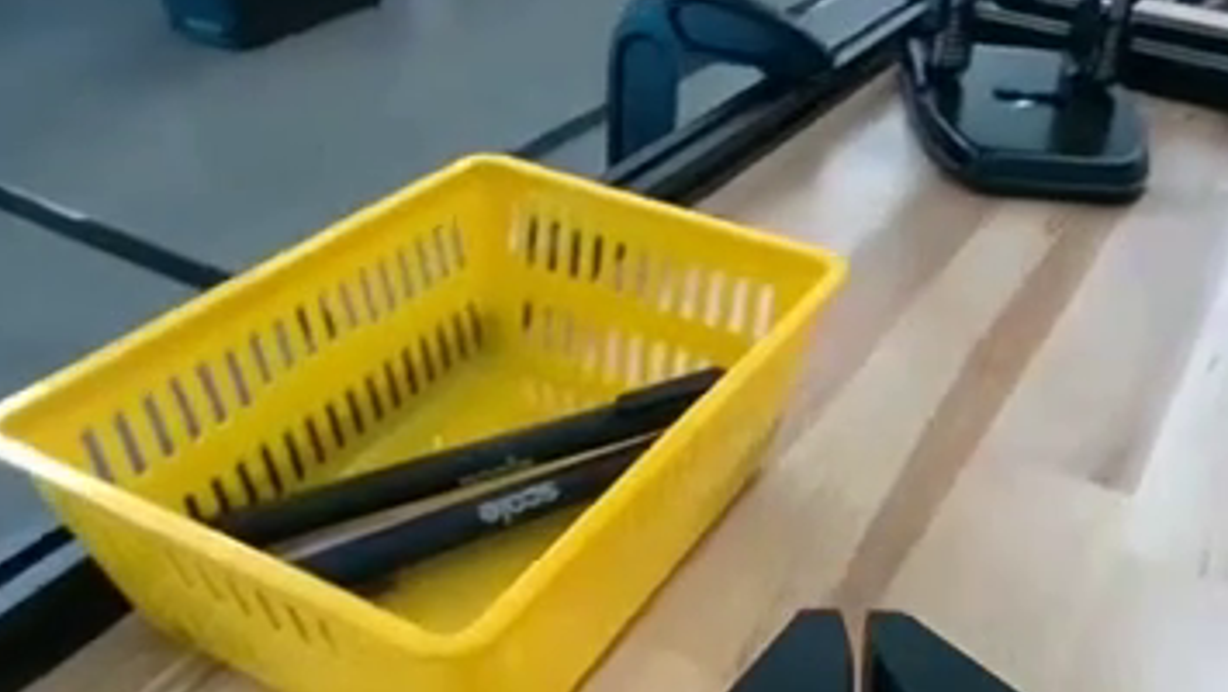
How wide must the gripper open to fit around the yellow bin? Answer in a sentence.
I'd put it at 11.2 cm.
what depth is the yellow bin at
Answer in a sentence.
I'd estimate 31.4 cm.
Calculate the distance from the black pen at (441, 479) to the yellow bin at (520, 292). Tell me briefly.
Close to 7.8 cm.
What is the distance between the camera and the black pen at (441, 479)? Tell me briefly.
About 25.6 cm.
